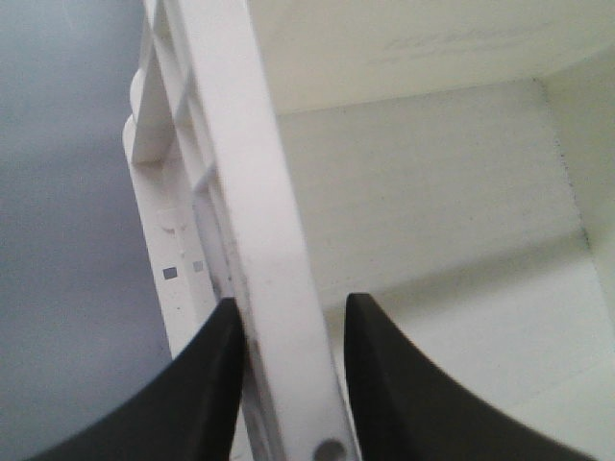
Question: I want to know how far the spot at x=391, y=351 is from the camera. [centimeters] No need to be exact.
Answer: About 9 cm from the camera.

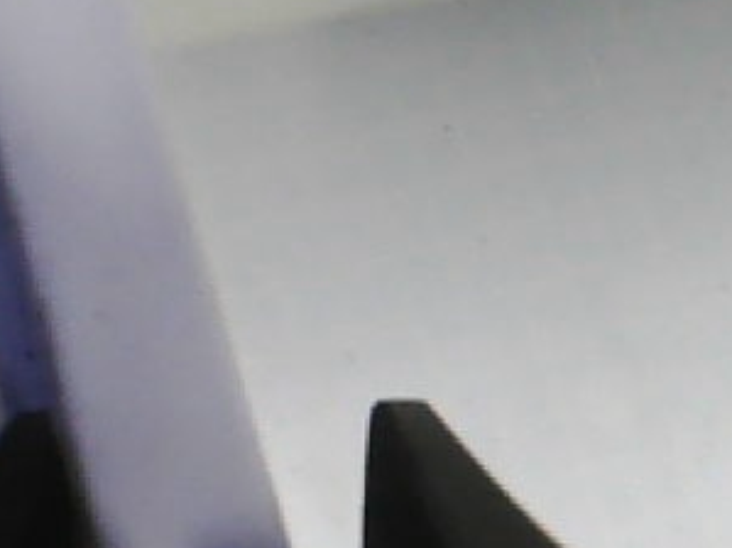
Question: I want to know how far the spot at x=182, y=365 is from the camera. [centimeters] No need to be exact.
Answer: About 10 cm from the camera.

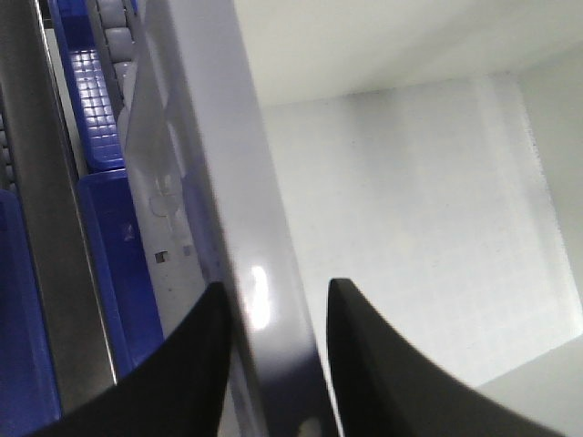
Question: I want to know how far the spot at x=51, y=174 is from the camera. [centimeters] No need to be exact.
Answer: About 33 cm from the camera.

